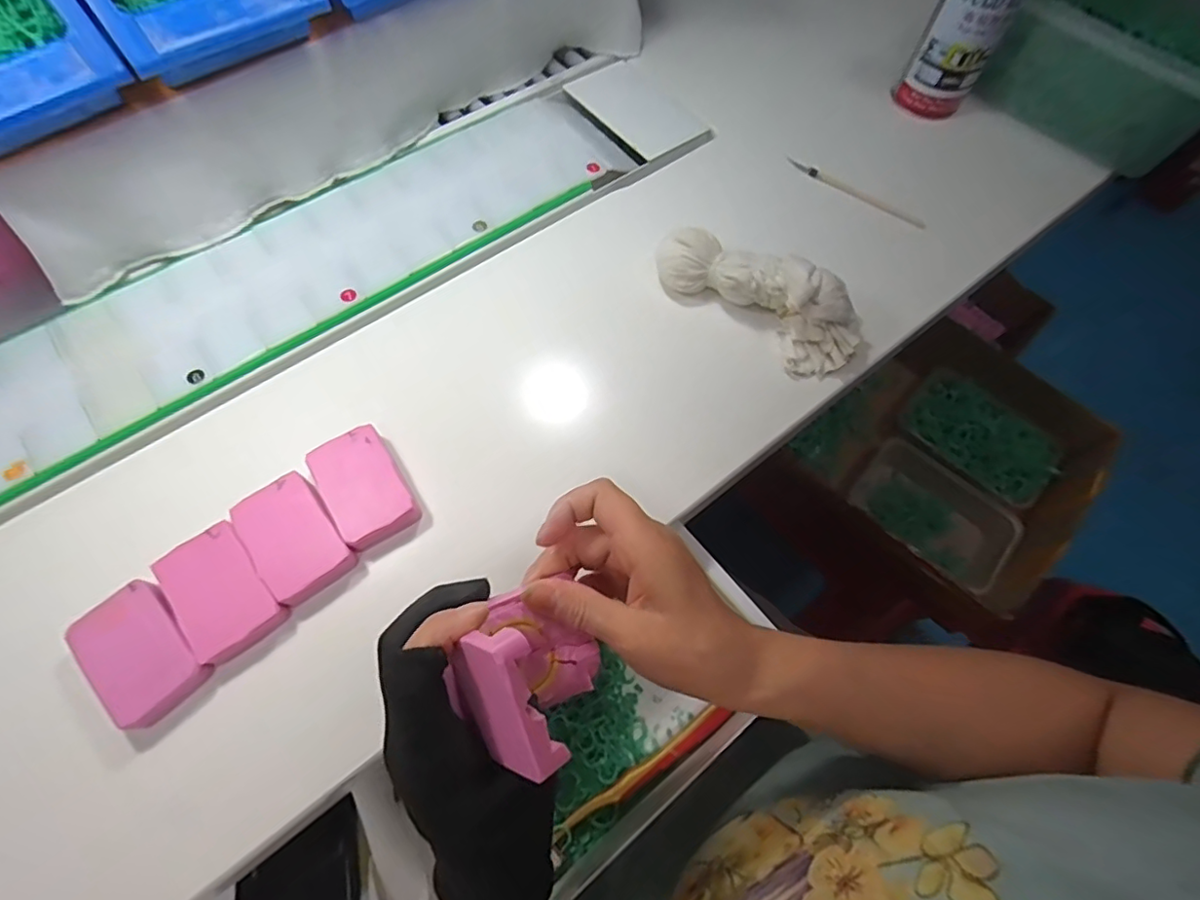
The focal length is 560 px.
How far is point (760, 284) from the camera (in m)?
0.39
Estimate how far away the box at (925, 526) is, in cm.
63.1
